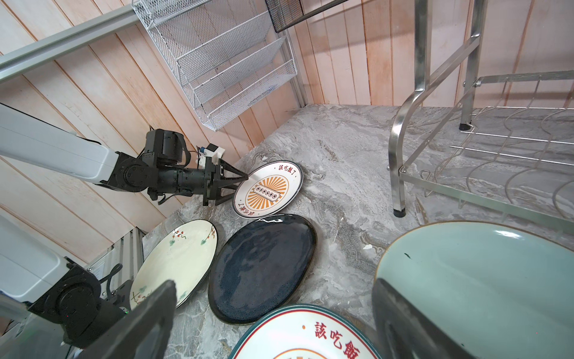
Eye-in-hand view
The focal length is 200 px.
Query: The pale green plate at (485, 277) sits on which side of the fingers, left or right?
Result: right
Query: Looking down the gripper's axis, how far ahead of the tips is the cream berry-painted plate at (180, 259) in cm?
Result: 25.2 centimetres
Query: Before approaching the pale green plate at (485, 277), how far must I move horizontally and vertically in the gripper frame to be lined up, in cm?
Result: right: 22.4 centimetres; down: 9.8 centimetres
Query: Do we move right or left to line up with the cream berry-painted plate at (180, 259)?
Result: left
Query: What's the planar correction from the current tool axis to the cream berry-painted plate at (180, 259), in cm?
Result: left: 21.0 centimetres; down: 25.7 centimetres
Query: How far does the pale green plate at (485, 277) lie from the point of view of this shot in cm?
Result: 21.5 centimetres
